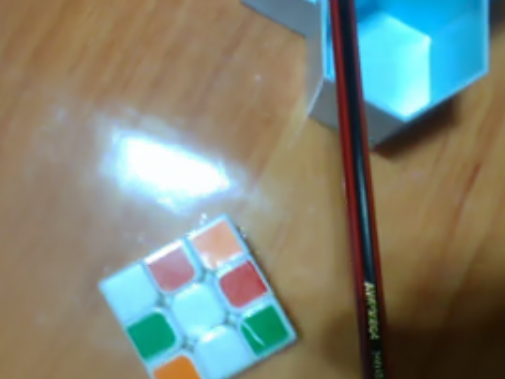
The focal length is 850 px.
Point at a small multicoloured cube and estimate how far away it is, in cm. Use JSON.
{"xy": [194, 303], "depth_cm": 31.2}
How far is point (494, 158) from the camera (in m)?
0.367
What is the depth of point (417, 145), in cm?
36.7
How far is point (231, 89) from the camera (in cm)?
36.6
